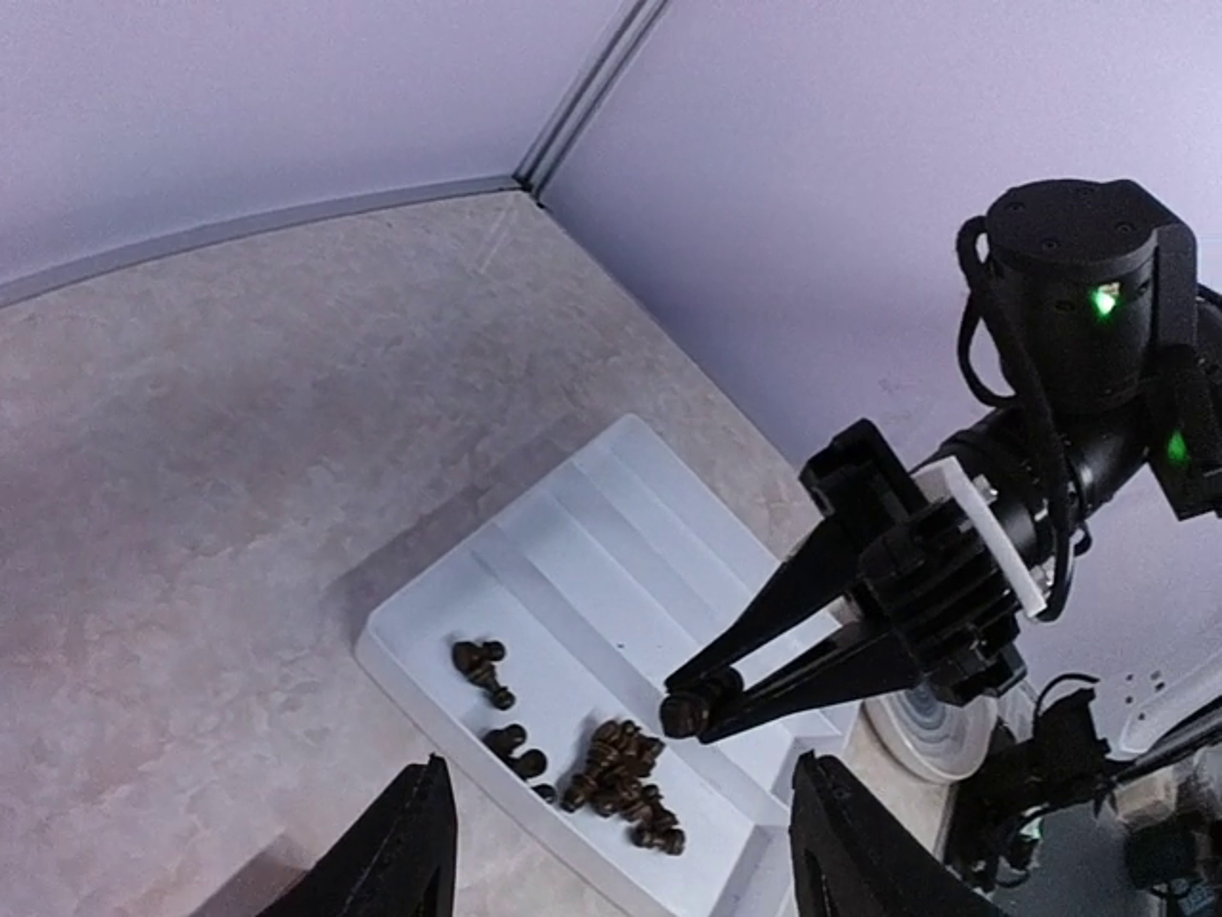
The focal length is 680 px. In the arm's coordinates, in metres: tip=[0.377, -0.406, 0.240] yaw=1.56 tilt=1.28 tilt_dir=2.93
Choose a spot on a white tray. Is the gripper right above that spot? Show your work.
White tray: at (617, 568)
Spot straight below the gripper: (333, 892)
Error right in the image ≈ 0.143 m
Error up in the image ≈ 0.224 m
Image right, in the arm's axes = (cos(yaw), sin(yaw)) = (cos(1.56), sin(1.56)) = (0.011, 1.000)
Image up, in the arm's axes = (-sin(yaw), cos(yaw)) = (-1.000, 0.011)
Move = error right × image right + error up × image up = 0.143 × (0.011, 1.000) + 0.224 × (-1.000, 0.011) = (-0.222, 0.145) m
New position = tip + move = (0.377, -0.406) + (-0.222, 0.145) = (0.155, -0.261) m
Length of the move = √((-0.222)² + 0.145²) = 0.265 m
Lined up (within 0.02 m)? 0.265 ≥ 0.02, so no
